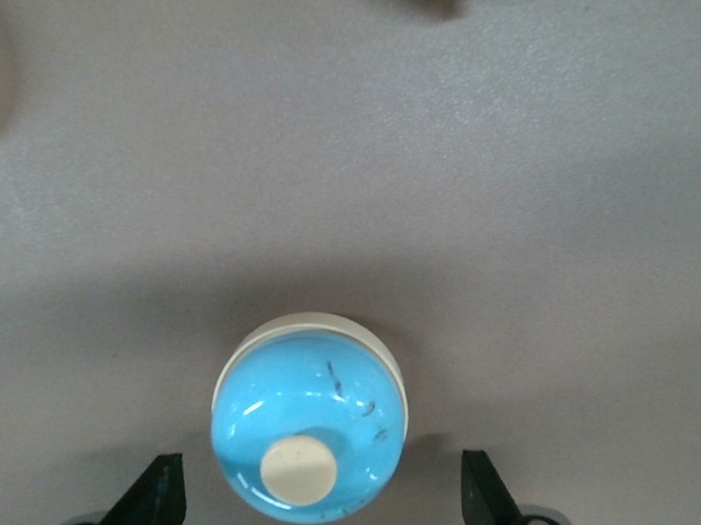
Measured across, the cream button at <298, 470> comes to 19 mm.
